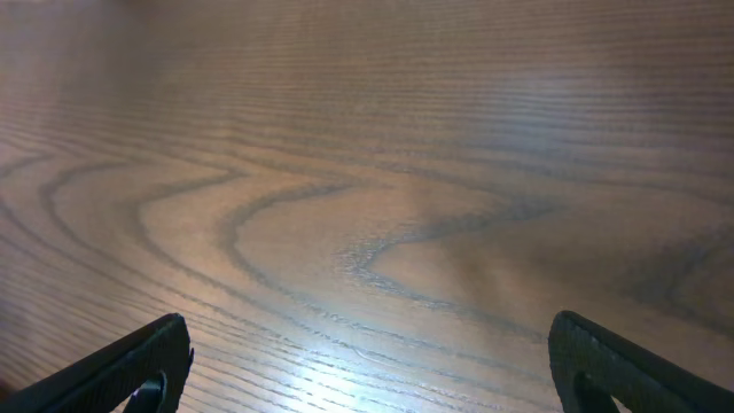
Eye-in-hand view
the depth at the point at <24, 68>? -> 39.3 centimeters
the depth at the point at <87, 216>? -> 30.1 centimeters
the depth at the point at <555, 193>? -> 18.6 centimeters
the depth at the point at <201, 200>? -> 26.4 centimeters
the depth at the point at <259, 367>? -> 21.7 centimeters
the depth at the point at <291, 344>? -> 21.4 centimeters
